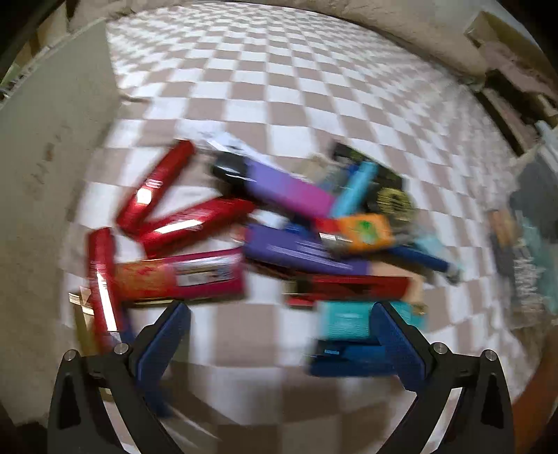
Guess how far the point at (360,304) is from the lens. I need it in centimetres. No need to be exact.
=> Estimated at 11cm.
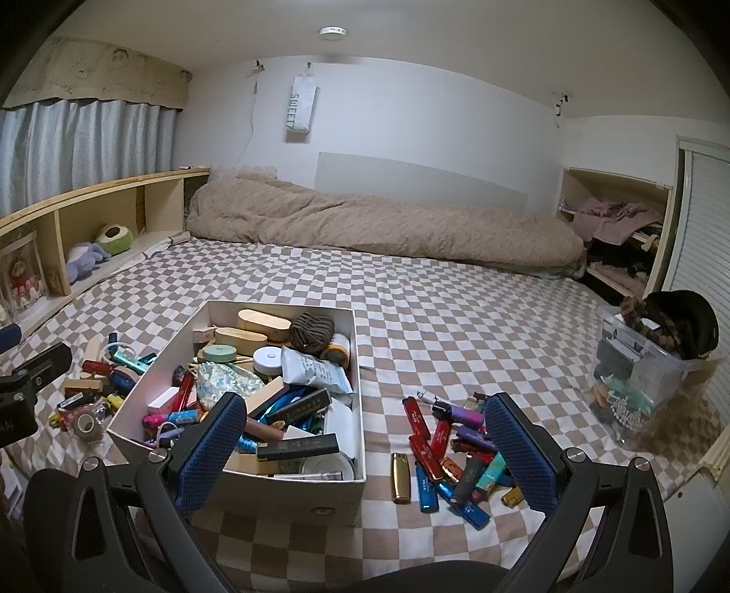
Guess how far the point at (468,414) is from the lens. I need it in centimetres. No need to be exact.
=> Estimated at 40cm.
